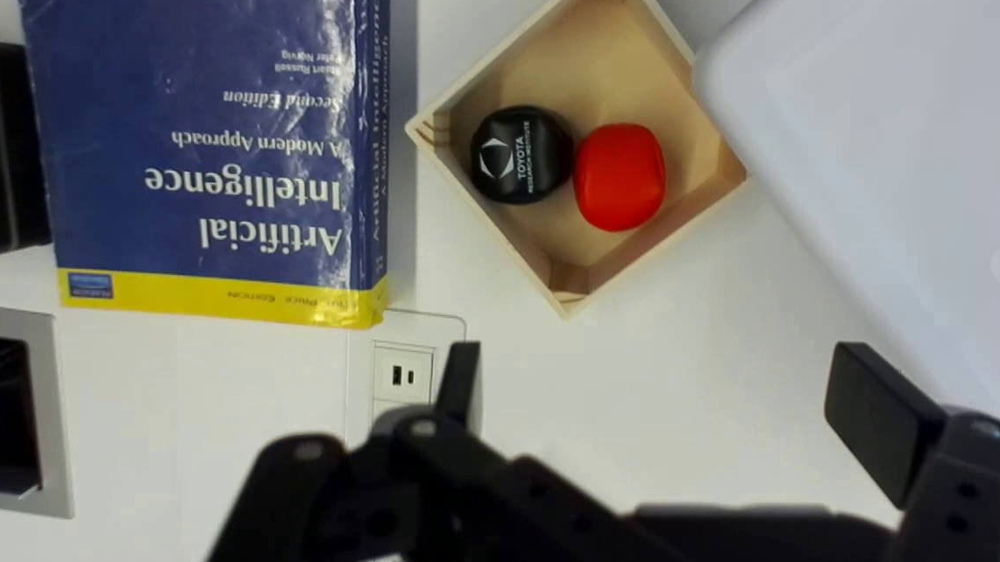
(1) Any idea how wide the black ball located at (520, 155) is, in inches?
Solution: 2.0 inches.
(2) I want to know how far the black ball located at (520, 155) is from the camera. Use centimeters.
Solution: 31.6 centimeters.
